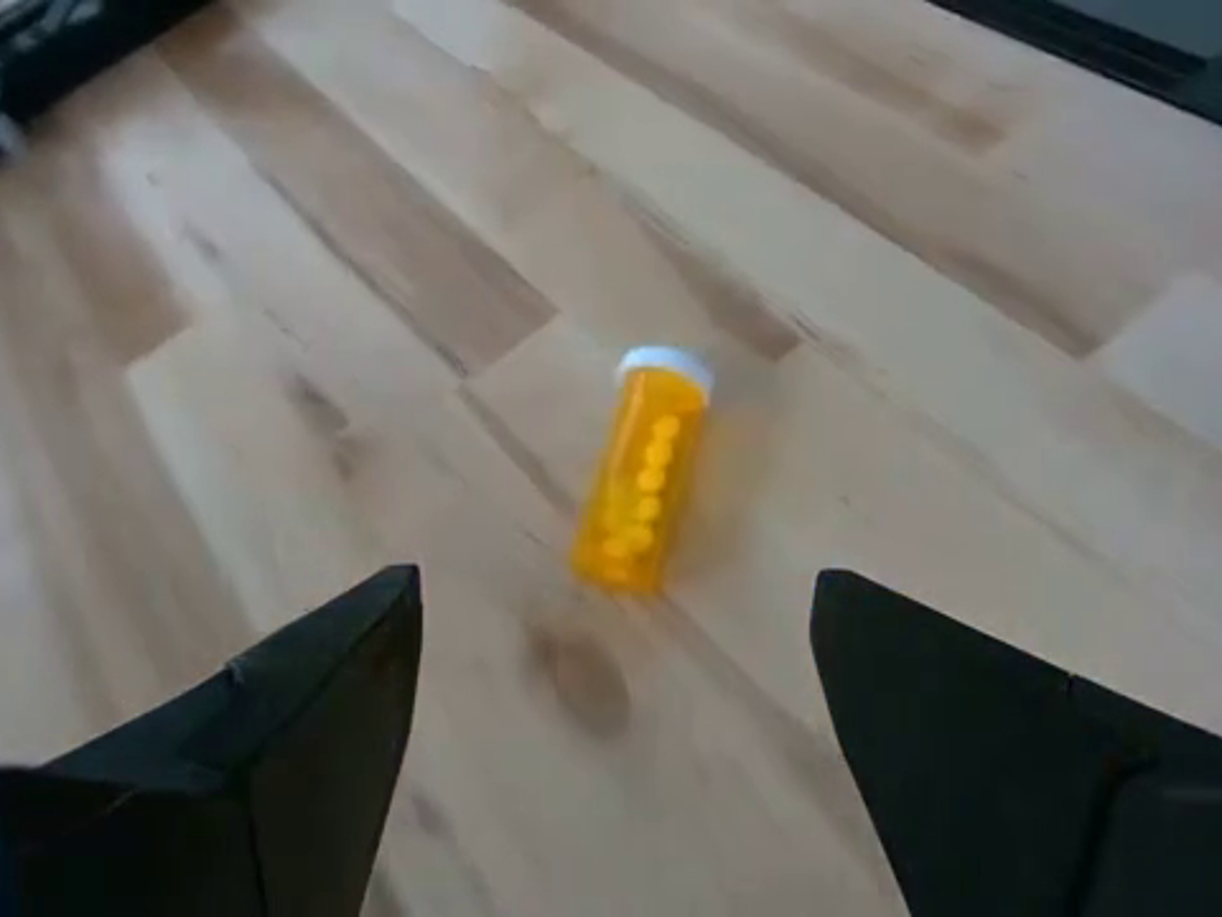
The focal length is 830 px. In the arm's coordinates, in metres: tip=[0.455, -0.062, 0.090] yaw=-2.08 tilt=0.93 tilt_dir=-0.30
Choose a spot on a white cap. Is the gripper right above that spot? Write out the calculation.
White cap: pixel (645, 357)
Where the gripper would land: (716, 765)
Offset right in the image ≈ -0.005 m
Offset up in the image ≈ 0.100 m
Image right, in the arm's axes = (cos(yaw), sin(yaw)) = (cos(-2.08), sin(-2.08)) = (-0.487, -0.873)
Image up, in the arm's axes = (-sin(yaw), cos(yaw)) = (0.873, -0.487)
Move = offset right × image right + offset up × image up = -0.005 × (-0.487, -0.873) + 0.100 × (0.873, -0.487) = (0.090, -0.044) m
Target = tip + move = (0.455, -0.062) + (0.090, -0.044) = (0.545, -0.106) m
Distance to move = √(0.090² + (-0.044)²) = 0.100 m
Lined up (within 0.02 m)? 0.100 ≥ 0.02, so no
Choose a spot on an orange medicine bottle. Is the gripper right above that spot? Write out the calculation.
Orange medicine bottle: pixel (640, 487)
Where the gripper would land: (716, 765)
Offset right in the image ≈ -0.011 m
Offset up in the image ≈ 0.067 m
Image right, in the arm's axes = (cos(yaw), sin(yaw)) = (cos(-2.08), sin(-2.08)) = (-0.487, -0.873)
Image up, in the arm's axes = (-sin(yaw), cos(yaw)) = (0.873, -0.487)
Move = offset right × image right + offset up × image up = -0.011 × (-0.487, -0.873) + 0.067 × (0.873, -0.487) = (0.064, -0.023) m
Target = tip + move = (0.455, -0.062) + (0.064, -0.023) = (0.519, -0.085) m
Distance to move = √(0.064² + (-0.023)²) = 0.068 m
Lined up (within 0.02 m)? 0.068 ≥ 0.02, so no
